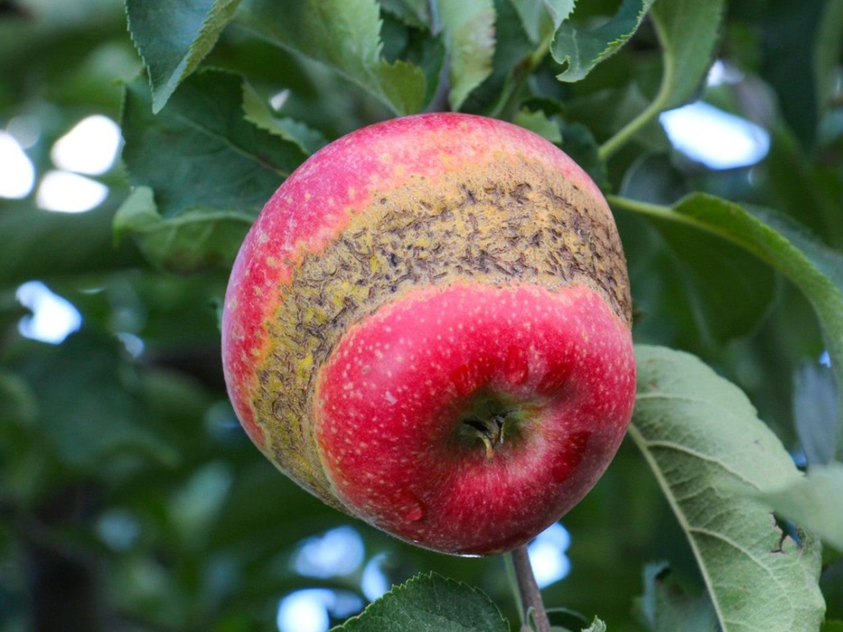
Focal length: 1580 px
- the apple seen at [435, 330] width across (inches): 3.0
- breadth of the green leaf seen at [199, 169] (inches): 1.7
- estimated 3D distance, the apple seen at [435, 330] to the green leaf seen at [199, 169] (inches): 3.7
